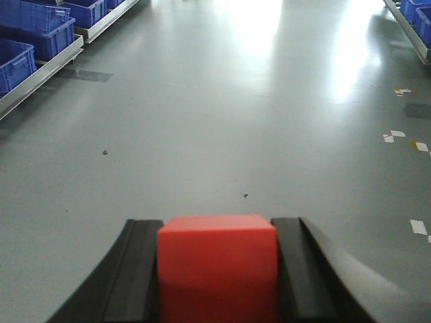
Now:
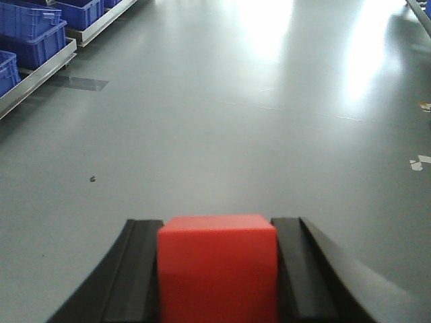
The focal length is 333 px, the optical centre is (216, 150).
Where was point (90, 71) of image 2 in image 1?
[95, 65]
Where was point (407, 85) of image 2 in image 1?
[385, 74]
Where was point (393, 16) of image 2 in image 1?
[374, 16]
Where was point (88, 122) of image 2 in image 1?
[97, 108]
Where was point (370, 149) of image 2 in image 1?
[351, 127]
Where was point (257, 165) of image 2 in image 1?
[251, 141]
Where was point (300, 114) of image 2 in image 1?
[288, 99]
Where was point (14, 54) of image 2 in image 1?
[31, 46]
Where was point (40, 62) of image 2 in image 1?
[53, 54]
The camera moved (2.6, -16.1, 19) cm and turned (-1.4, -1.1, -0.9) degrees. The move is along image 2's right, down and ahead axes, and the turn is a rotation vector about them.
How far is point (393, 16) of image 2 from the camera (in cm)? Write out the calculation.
Same point in image 1: (374, 16)
Lens distortion: small
Corrected for the turn = (374, 16) rotated by (1.4, 1.1, 0.9) degrees = (386, 8)
Parallax in y = 8 - 16 = -8 px, too small to triangulate
Depth ~ 313.7 cm
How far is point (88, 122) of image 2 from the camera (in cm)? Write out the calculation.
Same point in image 1: (97, 108)
Lens distortion: small
Corrected for the turn = (97, 108) rotated by (1.4, 1.1, 0.9) degrees = (104, 98)
Parallax in y = 98 - 122 = -24 px
Pixels from centre = 98 - 150 = -52 px
Depth = (focal length * move down - pixels from centre * move ahead) / parallax = (333 * (-16.1) - (-52) * 19) / (-24) = (-5361.3 - (-988)) / (-24) = -4373.3 / (-24) = 182.2 cm
